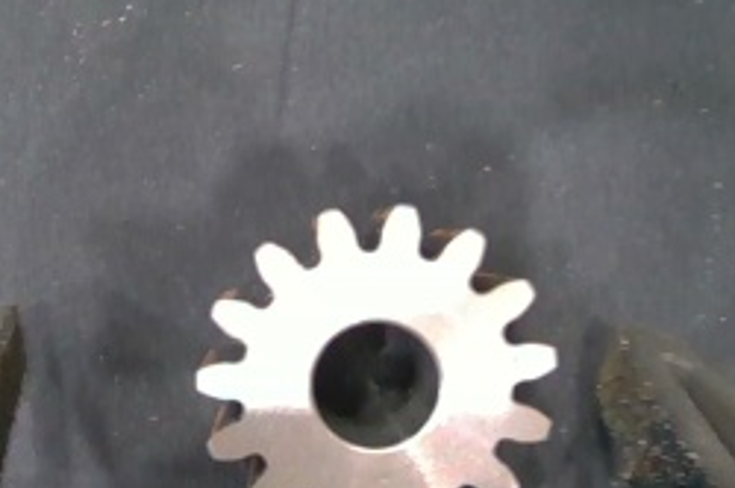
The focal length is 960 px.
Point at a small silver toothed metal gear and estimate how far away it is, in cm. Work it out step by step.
Pixel: (321, 436)
Endpoints: (204, 365), (512, 392)
Span in the image = sqrt((512 - 204)^2 + (392 - 365)^2) = 309 px
Actual span: about 3.7 cm
Depth = focal length * actual span / span in the image = 960 * 3.7 / 309 = 11.5 cm
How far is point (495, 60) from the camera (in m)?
0.13
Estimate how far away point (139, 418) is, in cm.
13.8
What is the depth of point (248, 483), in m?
0.14
